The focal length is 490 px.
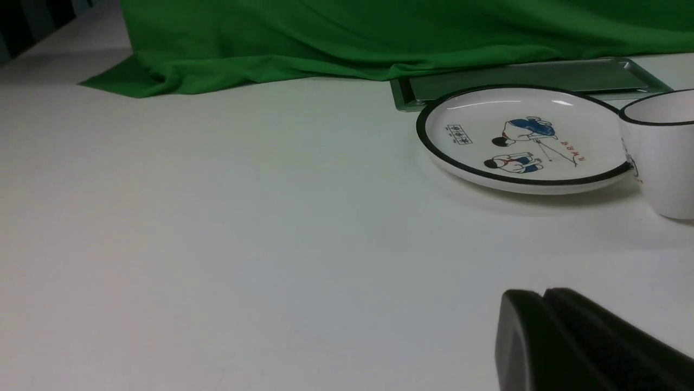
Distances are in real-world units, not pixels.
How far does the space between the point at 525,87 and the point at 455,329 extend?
311 millimetres

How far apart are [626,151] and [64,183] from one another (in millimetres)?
455

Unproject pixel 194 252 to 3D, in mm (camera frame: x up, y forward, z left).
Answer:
(-36, 347, 109)

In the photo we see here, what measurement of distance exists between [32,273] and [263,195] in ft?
0.56

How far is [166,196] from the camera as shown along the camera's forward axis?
0.41 m

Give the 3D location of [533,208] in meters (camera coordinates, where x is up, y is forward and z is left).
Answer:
(-0.005, 0.370, -0.139)

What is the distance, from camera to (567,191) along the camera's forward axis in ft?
1.17

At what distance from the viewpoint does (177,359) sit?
274 mm

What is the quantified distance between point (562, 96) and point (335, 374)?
1.201 ft

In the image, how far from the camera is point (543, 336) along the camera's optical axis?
95 mm

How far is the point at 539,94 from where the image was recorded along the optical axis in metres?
0.49

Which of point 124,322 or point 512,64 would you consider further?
point 512,64

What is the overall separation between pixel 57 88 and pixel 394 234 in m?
0.51

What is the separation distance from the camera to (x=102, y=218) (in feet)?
1.27

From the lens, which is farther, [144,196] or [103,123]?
[103,123]

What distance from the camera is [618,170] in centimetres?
36.4

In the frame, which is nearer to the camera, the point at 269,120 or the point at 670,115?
the point at 670,115

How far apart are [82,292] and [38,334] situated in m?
0.04

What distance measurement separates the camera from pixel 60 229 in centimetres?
37.7

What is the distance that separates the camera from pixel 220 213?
1.262 feet

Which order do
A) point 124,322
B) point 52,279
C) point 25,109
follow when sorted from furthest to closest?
point 25,109 → point 52,279 → point 124,322

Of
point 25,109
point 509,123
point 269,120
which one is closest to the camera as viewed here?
point 509,123

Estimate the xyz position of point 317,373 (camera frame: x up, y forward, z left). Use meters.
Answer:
(-0.091, 0.262, 0.017)
